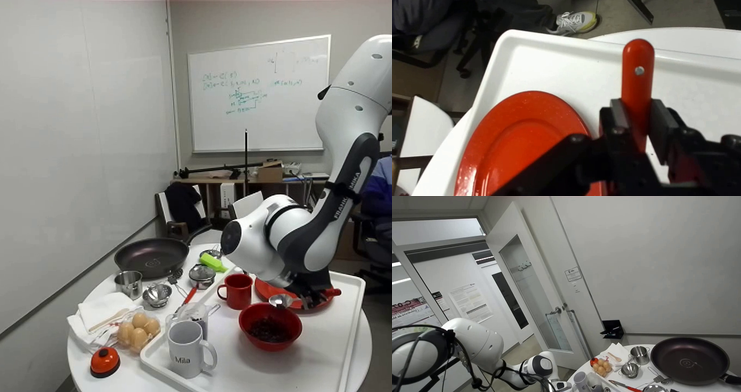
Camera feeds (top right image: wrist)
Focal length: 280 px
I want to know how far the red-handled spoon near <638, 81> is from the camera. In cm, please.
14.9 centimetres.
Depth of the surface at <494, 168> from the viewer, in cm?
41.7 centimetres.
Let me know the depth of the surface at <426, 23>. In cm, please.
117.6 centimetres.
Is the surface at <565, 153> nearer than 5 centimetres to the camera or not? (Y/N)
N.
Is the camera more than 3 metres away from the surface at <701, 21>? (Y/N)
N.
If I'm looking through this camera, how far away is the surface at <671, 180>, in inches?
5.1 inches.
